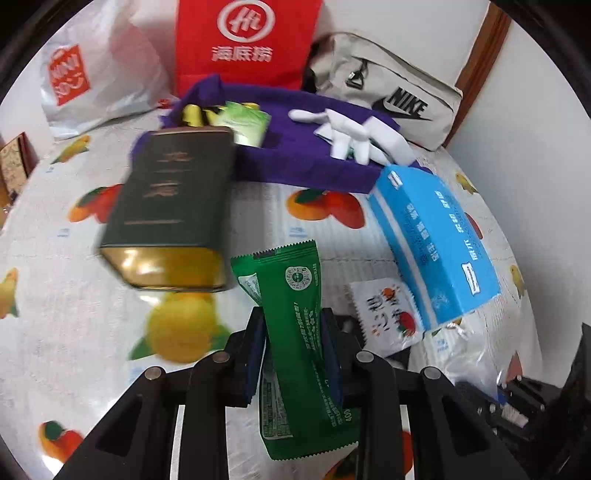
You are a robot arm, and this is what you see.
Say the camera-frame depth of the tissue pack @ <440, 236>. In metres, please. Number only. 0.156
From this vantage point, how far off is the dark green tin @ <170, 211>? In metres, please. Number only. 0.109
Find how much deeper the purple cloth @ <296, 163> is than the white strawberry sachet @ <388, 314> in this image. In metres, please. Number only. 0.036
